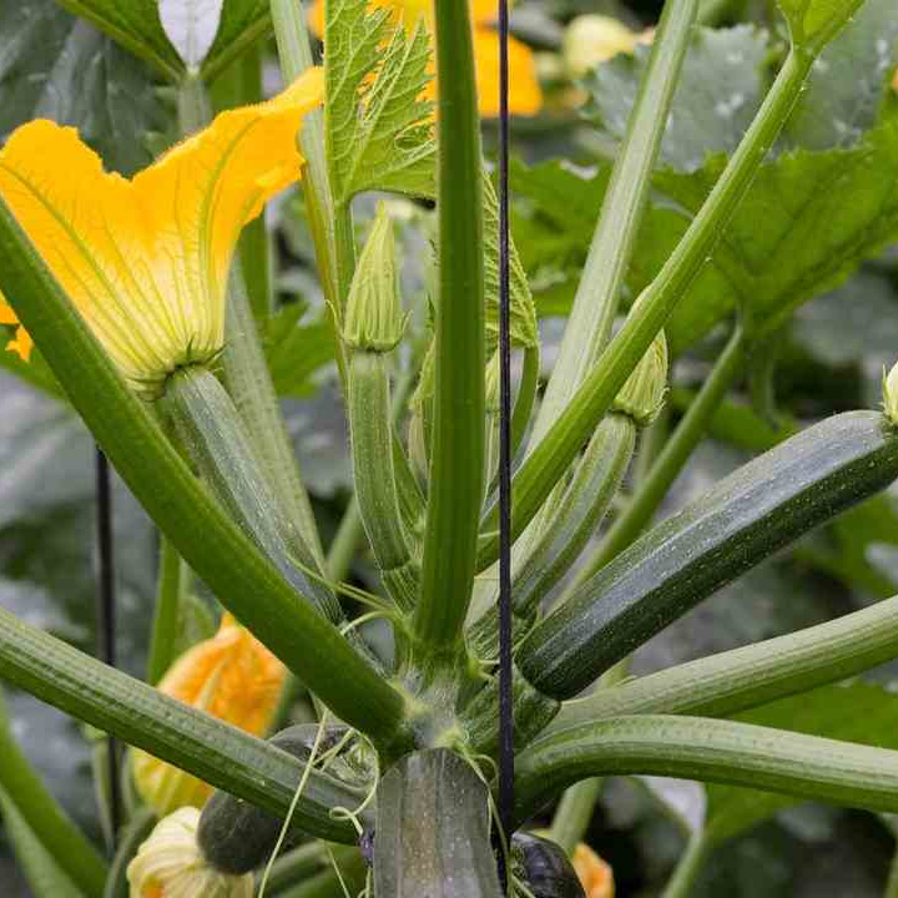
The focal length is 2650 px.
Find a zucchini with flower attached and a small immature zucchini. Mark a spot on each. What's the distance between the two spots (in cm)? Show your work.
Zucchini with flower attached: pixel (820, 482), depth ≈ 87.2 cm
Small immature zucchini: pixel (714, 545), depth ≈ 87.2 cm
Difference across the image ≈ 4.1 cm
Depth difference = 87.2 - 87.2 = 0.0 cm
Straight-line distance = sqrt(difference across the image^2 + depth difference^2) = sqrt(4.1^2 + 0.0^2) = 4.1 cm
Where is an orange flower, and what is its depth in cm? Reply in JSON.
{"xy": [107, 237], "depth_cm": 88.2}
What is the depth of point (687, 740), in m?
0.83
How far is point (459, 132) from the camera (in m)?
0.76
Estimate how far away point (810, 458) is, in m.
0.88
